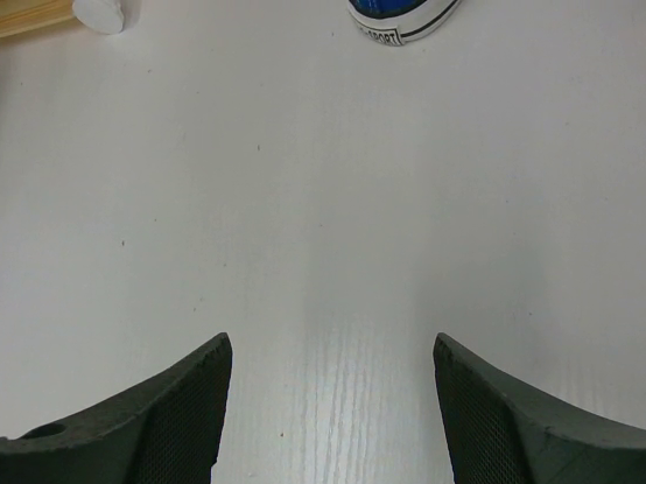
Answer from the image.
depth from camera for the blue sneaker Somewhere near 25.7 centimetres.
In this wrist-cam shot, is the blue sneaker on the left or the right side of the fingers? Easy: right.
